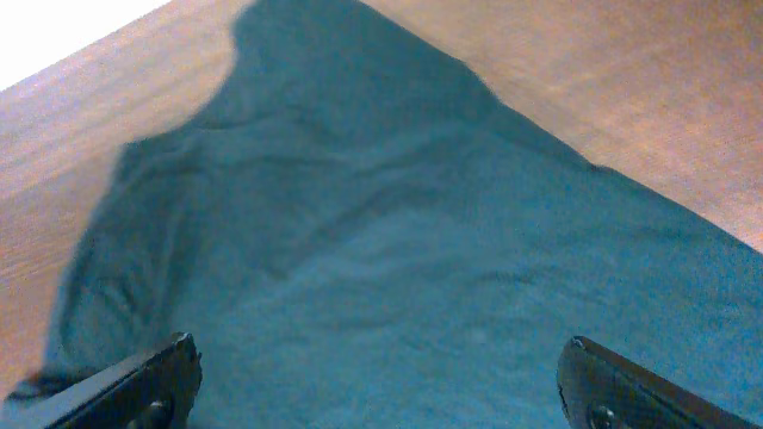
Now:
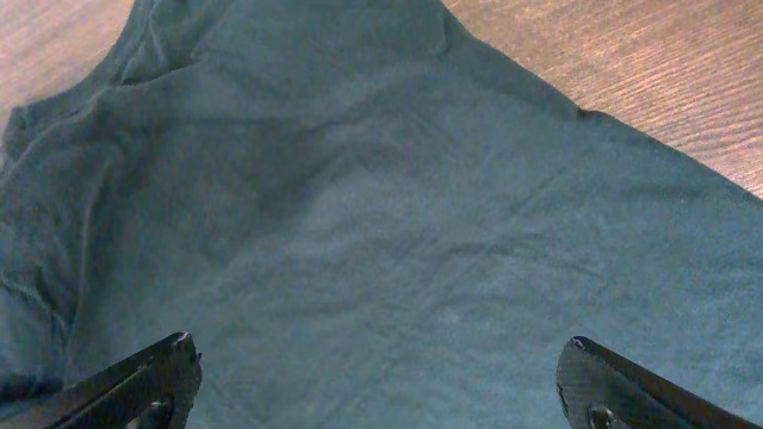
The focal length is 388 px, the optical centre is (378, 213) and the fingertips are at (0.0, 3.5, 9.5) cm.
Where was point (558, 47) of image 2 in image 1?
[574, 115]
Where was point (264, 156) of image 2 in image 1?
[325, 190]
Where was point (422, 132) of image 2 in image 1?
[459, 178]
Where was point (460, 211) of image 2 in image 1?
[489, 244]
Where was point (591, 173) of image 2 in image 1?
[602, 217]
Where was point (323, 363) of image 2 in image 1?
[362, 372]
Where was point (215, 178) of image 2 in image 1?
[282, 206]
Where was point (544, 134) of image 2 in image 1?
[562, 183]
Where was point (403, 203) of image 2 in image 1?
[440, 235]
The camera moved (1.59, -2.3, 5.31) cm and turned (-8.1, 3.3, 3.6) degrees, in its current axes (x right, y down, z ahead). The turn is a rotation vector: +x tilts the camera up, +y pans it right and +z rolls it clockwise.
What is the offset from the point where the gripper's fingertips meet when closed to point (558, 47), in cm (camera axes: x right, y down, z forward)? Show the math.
Match in image 1: (574, 115)
Lens distortion: small
With the camera's turn undone = (574, 115) rotated by (8.1, -3.3, -3.6) degrees = (547, 46)
Parallax in x = 547 - 558 = -11 px
Pixels from centre = 547 - 378 = 169 px
Depth = (focal length * move right - pixels from centre * move ahead) / parallax = (388 * 1.59 - 169 * 5.31) / (-11) = (616.92 - 897.39) / (-11) = -280.47 / (-11) = 25.5 cm
Right of the camera ≈ 12.0 cm
Down from the camera ≈ -11.0 cm
Offset = (right, down, depth) - fingertips = (12.0, -11.0, 25.5) - (0.0, 3.5, 9.5) = (12.0, -14.5, 16.0) cm
If I closed now, would that point be between the fingertips? no
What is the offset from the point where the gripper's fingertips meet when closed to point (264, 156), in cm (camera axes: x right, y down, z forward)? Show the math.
Match in image 1: (325, 190)
Lens distortion: small
With the camera's turn undone = (325, 190) rotated by (8.1, -3.3, -3.6) degrees = (298, 138)
Parallax in x = 298 - 264 = 34 px
Pixels from centre = 298 - 378 = -80 px
Depth = (focal length * move right - pixels from centre * move ahead) / parallax = (388 * 1.59 - (-80) * 5.31) / 34 = (616.92 - (-424.8)) / 34 = 1041.72 / 34 = 30.6 cm
Right of the camera = (x - centre x) * depth / focal length = (264 - 378) * 30.6 / 388 = -9.0 cm
Down from the camera = (y - centre y) * depth / focal length = (156 - 213) * 30.6 / 388 = -4.5 cm
Offset = (right, down, depth) - fingertips = (-9.0, -4.5, 30.6) - (0.0, 3.5, 9.5) = (-9.0, -8.0, 21.1) cm
If I closed now, would that point be between the fingertips? no
